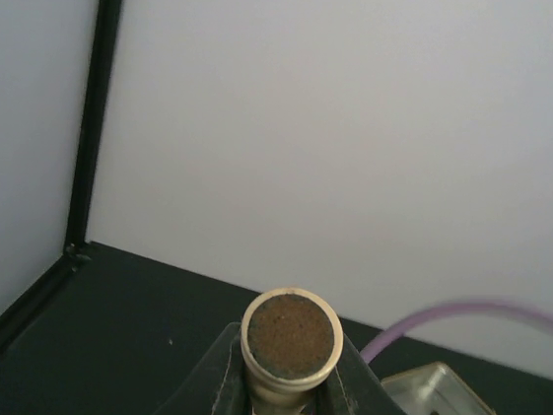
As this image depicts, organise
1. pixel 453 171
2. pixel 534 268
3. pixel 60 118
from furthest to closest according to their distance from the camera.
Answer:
pixel 534 268 → pixel 453 171 → pixel 60 118

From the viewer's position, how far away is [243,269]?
79.4 cm

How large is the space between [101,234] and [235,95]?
0.389 meters

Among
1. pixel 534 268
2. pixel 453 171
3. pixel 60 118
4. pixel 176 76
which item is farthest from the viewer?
pixel 534 268

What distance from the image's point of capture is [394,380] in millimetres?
622

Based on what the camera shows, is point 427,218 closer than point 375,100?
No

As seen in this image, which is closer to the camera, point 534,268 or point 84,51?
point 84,51

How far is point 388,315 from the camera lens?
83.2 cm

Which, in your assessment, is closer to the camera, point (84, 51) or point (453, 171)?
point (84, 51)

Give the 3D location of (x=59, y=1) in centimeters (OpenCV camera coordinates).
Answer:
(-27.8, -26.4, 49.6)

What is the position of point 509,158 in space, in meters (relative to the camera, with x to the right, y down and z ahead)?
(0.419, -0.089, 0.684)

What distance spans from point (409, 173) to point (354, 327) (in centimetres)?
33.8

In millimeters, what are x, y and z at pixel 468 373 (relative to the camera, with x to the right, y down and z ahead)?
(399, 344, 786)

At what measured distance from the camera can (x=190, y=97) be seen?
2.162 ft

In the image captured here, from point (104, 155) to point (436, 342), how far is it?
0.796 metres

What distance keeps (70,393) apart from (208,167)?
0.405 m

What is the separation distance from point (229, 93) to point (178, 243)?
314mm

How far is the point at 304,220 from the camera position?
0.746 meters

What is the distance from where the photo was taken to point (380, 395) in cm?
6.0

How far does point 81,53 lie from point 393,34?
484 millimetres

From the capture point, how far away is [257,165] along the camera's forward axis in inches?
27.73

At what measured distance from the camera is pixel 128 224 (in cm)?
76.1

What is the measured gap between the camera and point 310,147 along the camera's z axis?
0.687 metres
